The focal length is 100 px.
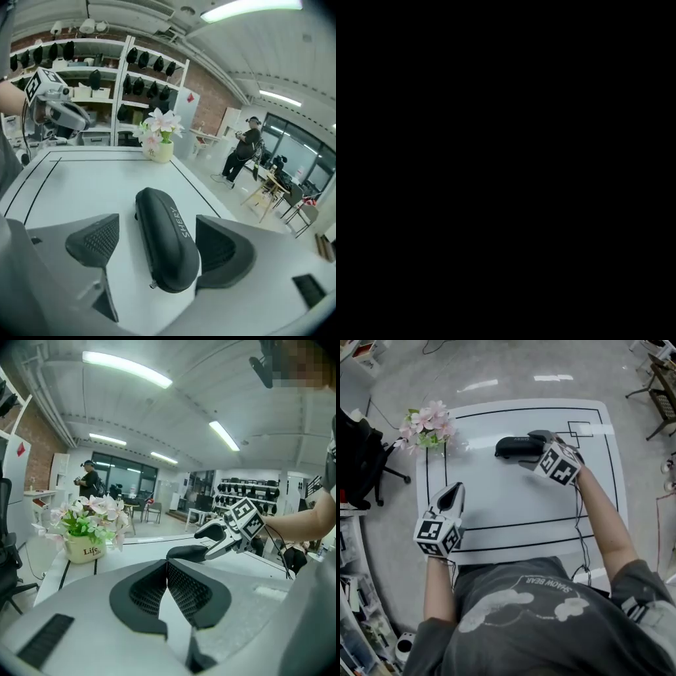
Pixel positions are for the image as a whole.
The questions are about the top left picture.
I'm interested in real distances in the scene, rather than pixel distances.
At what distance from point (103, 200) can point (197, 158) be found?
10.179ft

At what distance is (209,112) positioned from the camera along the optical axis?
2875mm

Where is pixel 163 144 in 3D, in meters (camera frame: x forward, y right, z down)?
(0.357, -0.017, -0.088)

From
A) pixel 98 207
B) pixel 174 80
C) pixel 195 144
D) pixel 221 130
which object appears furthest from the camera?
pixel 221 130

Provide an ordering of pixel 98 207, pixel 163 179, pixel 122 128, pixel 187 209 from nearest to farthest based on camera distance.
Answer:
pixel 98 207, pixel 187 209, pixel 163 179, pixel 122 128

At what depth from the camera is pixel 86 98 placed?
88.2 cm

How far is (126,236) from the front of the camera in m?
0.140

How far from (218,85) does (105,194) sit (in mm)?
3982

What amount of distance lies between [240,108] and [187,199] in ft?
17.682

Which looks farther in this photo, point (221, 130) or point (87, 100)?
point (221, 130)

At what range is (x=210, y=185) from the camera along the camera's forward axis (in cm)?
203.8

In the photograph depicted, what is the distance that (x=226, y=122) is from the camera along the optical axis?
3.249 m

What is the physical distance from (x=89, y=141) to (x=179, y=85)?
5.943 feet

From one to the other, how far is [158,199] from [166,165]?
238mm

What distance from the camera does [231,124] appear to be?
311.3 centimetres

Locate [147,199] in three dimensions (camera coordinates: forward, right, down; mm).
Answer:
(154, -32, 52)

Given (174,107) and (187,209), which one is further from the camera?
(174,107)

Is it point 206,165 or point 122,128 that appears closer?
point 122,128

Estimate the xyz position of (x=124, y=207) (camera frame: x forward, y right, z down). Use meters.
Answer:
(0.188, -0.090, 0.083)

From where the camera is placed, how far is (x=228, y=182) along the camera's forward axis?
231.5cm

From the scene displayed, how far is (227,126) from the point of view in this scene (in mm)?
3269

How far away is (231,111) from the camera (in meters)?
2.996

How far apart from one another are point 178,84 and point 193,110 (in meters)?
0.616
